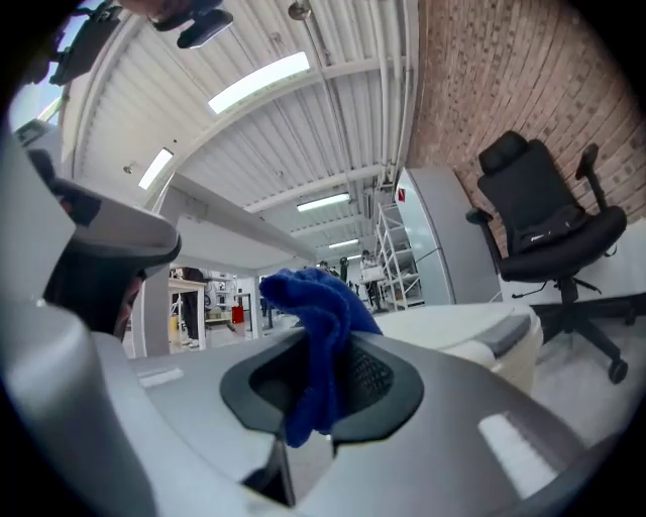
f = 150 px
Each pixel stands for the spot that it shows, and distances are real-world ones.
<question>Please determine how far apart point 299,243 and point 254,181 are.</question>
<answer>2.77 m</answer>
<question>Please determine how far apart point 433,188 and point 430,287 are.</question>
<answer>0.89 m</answer>
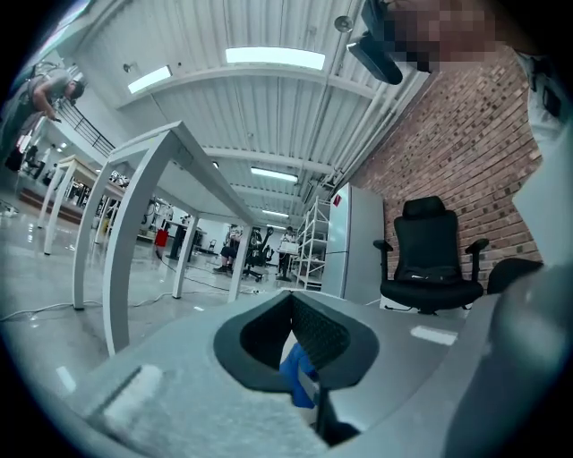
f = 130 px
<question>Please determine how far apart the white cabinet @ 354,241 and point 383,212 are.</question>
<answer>0.67 m</answer>
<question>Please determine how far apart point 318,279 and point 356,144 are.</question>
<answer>2.79 m</answer>
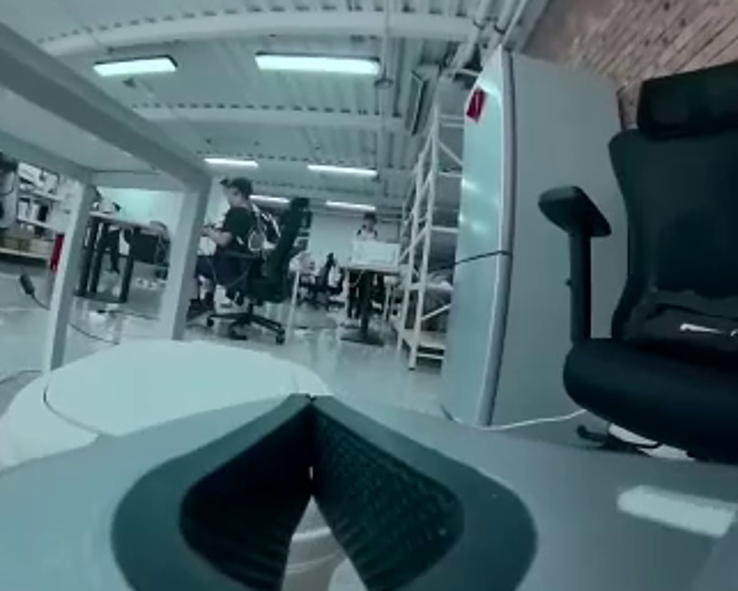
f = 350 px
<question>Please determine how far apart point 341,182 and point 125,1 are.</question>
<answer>3.41 m</answer>
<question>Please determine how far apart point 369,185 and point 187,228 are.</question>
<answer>4.11 m</answer>
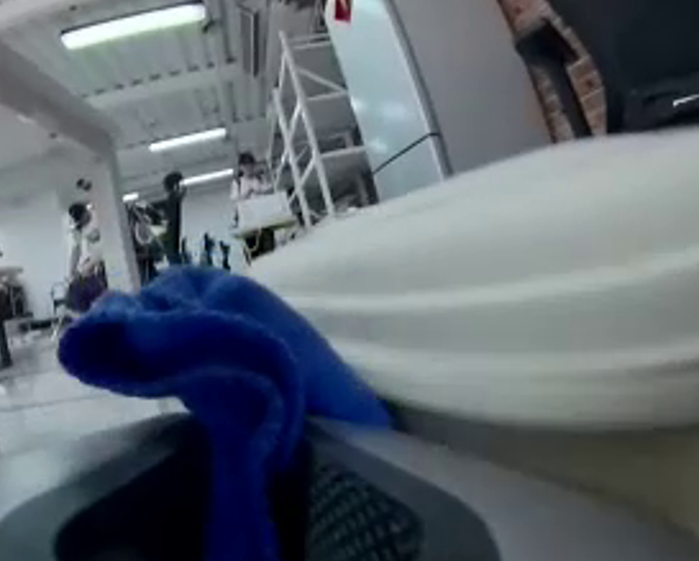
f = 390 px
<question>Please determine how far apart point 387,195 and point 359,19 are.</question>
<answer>0.70 m</answer>
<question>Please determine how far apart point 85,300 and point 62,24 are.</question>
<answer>2.44 m</answer>
